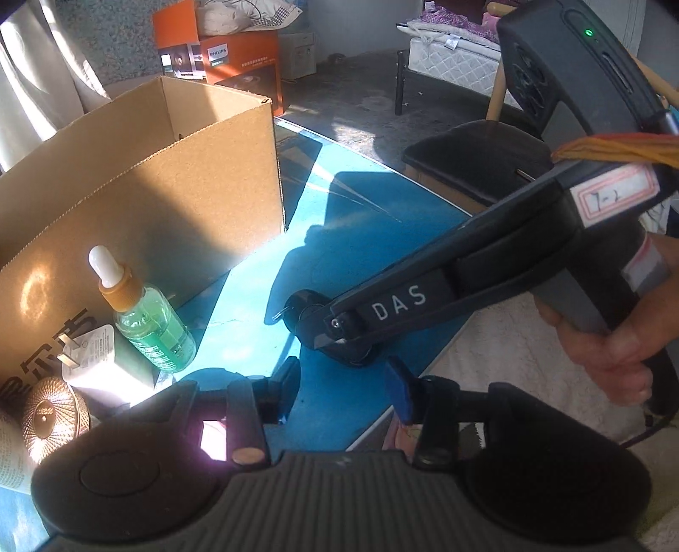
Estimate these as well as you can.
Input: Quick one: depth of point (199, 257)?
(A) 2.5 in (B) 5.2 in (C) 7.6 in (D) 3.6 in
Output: C
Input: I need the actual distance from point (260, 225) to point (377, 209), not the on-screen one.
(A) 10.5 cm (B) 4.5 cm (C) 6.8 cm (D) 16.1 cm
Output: A
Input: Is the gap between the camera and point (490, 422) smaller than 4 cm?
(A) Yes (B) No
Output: B
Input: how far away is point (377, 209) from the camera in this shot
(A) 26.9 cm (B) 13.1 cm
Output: A
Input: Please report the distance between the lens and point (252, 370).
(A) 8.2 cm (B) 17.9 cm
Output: B
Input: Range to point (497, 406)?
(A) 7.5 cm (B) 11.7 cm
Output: A
